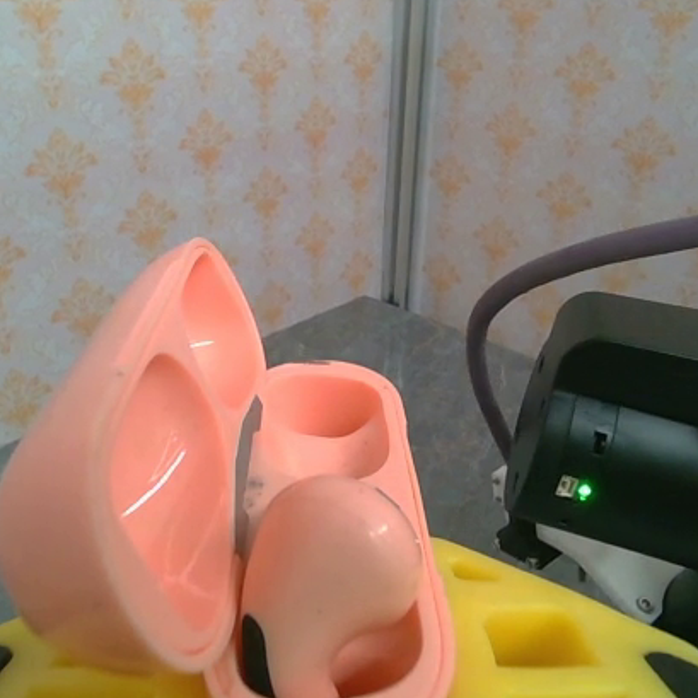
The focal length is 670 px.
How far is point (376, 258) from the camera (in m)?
0.862
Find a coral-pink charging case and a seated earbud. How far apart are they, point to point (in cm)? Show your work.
Coral-pink charging case: pixel (113, 500), depth: about 5.3 cm
Seated earbud: pixel (318, 569), depth: about 5.6 cm
Offset in the image plane: about 1.7 cm
Depth offset = 5.6 - 5.3 = 0.3 cm
Distance = sqrt(offset in the image plane^2 + depth offset^2) = sqrt(1.7^2 + 0.3^2) = 1.7 cm
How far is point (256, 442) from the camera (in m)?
0.081
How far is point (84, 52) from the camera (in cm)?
51.9
